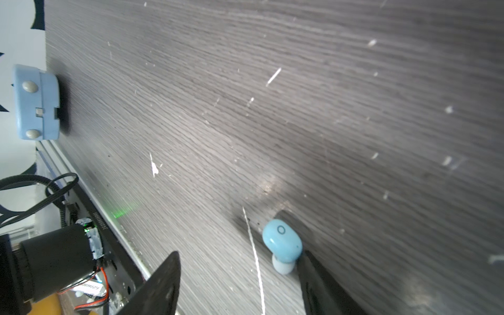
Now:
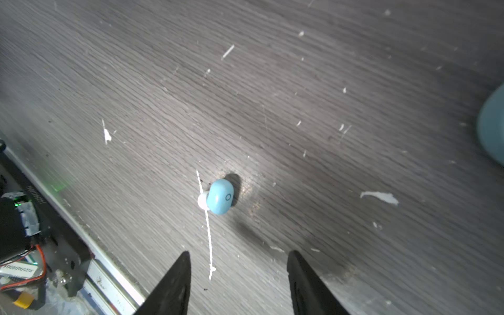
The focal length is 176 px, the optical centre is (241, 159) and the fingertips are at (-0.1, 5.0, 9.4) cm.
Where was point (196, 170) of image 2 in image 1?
[242, 207]
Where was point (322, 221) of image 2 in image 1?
[421, 287]
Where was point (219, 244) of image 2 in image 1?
[272, 293]
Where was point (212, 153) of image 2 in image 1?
[260, 190]
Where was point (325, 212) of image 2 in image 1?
[424, 276]
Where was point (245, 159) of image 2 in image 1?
[301, 199]
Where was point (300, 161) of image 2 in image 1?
[380, 205]
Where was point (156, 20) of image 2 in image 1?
[195, 54]
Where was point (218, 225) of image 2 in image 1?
[270, 271]
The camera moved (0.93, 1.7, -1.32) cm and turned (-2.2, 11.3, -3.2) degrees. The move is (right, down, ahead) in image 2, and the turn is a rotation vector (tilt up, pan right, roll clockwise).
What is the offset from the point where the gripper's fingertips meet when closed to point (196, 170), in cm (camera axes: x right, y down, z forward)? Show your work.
Same point in image 1: (242, 207)
Lens distortion: small
Corrected for the turn = (242, 207) rotated by (2.2, -11.3, 3.2) degrees = (204, 200)
Shift in y = 200 - 170 = 30 px
Pixels from centre = 200 - 159 = 41 px
Depth = (focal length * move down - pixels from centre * move ahead) / shift = (176 * 1.7 - 41 * (-1.32)) / 30 = (299.2 - (-54.12)) / 30 = 353.32 / 30 = 11.8 cm
Right of the camera = (x - centre x) * depth / focal length = (196 - 241) * 11.8 / 176 = -3.0 cm
Down from the camera = (y - centre y) * depth / focal length = (170 - 159) * 11.8 / 176 = 0.7 cm
Offset = (right, down, depth) - fingertips = (-3.0, 0.7, 11.8) - (-0.1, 5.0, 9.4) = (-2.9, -4.3, 2.4) cm
Between the fingers? no
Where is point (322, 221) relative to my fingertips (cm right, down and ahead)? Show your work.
Same point in image 1: (421, 287)
Lens distortion: small
Corrected for the turn = (421, 287) rotated by (2.2, -11.3, 3.2) degrees = (353, 266)
Shift in y = 266 - 221 = 45 px
Pixels from centre = 266 - 159 = 107 px
Depth = (focal length * move down - pixels from centre * move ahead) / shift = (176 * 1.7 - 107 * (-1.32)) / 45 = (299.2 - (-141.24)) / 45 = 440.44 / 45 = 9.8 cm
Right of the camera: about 4.5 cm
Down from the camera: about 3.2 cm
Offset = (right, down, depth) - fingertips = (4.5, 3.2, 9.8) - (-0.1, 5.0, 9.4) = (4.6, -1.8, 0.4) cm
Between the fingers? maybe
